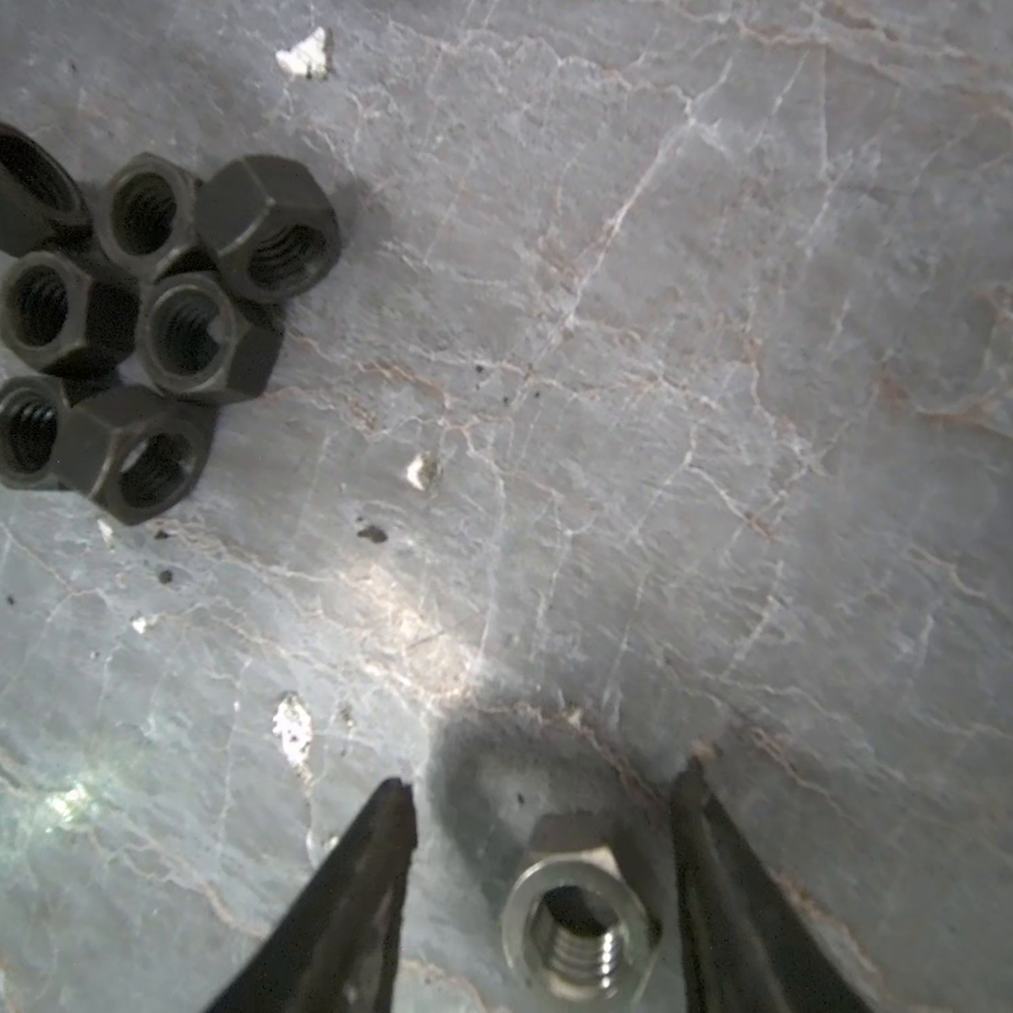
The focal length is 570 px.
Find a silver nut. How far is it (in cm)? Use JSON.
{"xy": [579, 923], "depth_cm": 9.9}
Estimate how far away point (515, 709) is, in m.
0.104
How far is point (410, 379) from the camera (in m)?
0.108
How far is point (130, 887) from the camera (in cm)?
11.8
